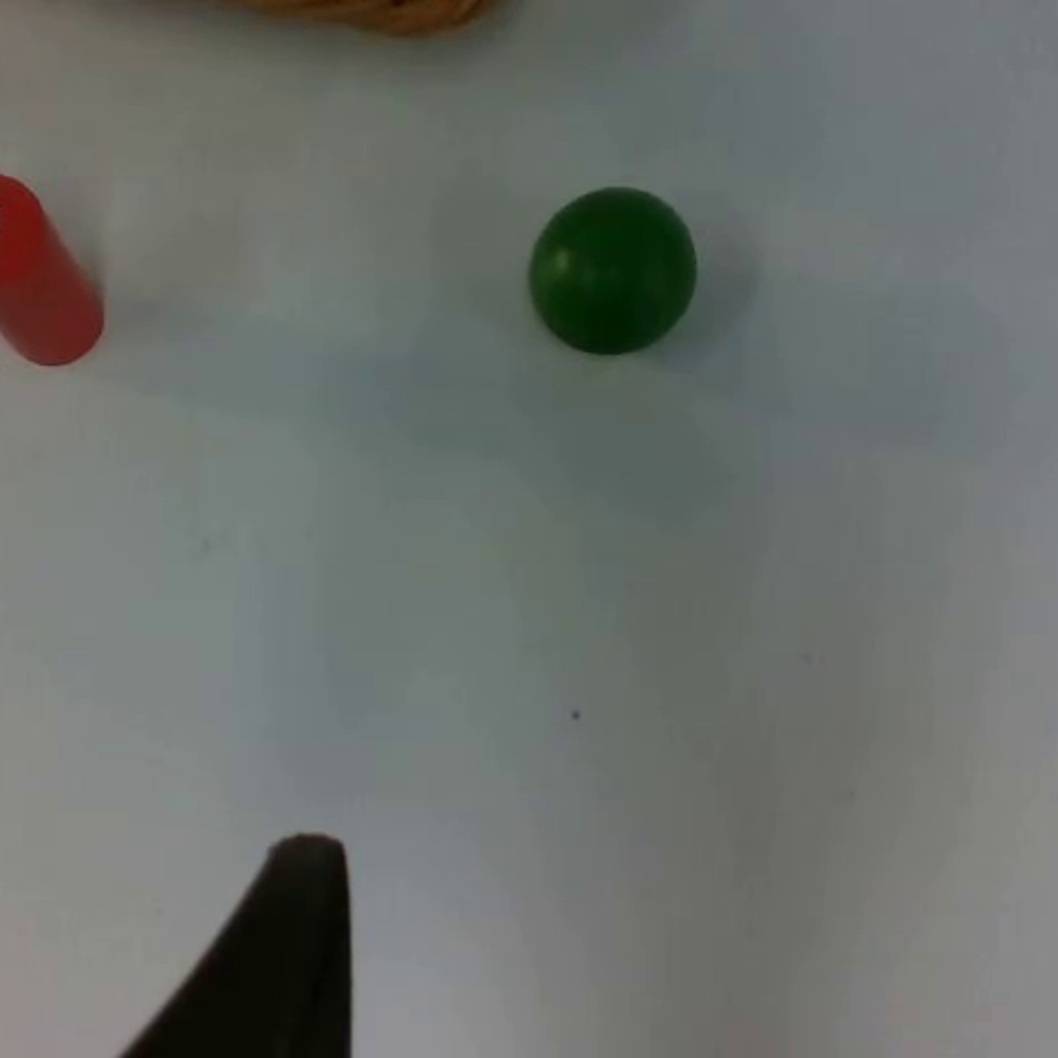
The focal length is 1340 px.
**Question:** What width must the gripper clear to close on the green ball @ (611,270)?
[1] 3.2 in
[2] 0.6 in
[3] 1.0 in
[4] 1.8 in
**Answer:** [4] 1.8 in

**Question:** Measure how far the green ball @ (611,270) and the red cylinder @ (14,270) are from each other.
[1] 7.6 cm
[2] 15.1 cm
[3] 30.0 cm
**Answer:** [2] 15.1 cm

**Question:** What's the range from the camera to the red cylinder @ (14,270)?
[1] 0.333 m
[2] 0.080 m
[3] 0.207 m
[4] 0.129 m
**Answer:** [1] 0.333 m

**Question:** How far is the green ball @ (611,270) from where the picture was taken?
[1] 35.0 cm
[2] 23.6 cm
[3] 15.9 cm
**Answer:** [1] 35.0 cm

